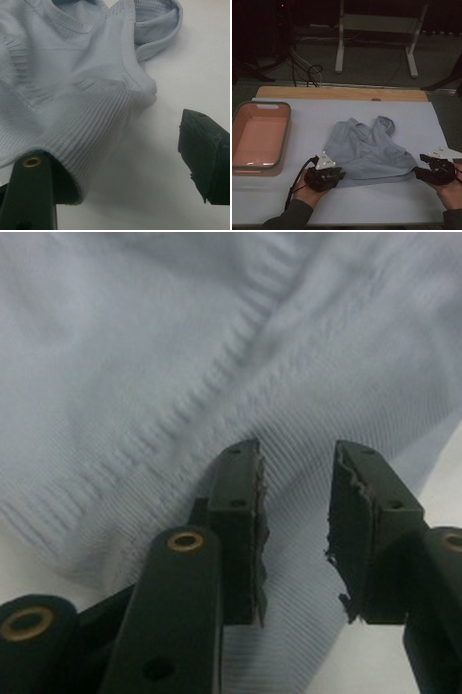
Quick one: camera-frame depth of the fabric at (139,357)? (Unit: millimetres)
139
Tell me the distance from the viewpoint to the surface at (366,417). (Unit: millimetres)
123
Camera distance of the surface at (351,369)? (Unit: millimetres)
122
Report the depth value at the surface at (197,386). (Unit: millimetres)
128
